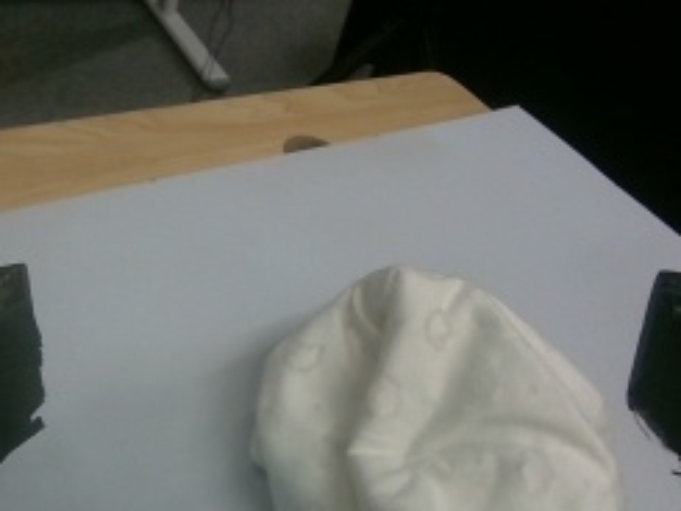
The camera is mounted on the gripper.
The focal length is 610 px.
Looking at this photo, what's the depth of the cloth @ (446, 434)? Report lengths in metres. 0.242 metres
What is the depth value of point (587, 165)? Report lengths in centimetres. 58.1 centimetres
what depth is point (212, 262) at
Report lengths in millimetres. 350 millimetres
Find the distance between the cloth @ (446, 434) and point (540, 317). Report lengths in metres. 0.197 metres
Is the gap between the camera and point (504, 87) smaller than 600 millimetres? no
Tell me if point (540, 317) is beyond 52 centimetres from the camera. no
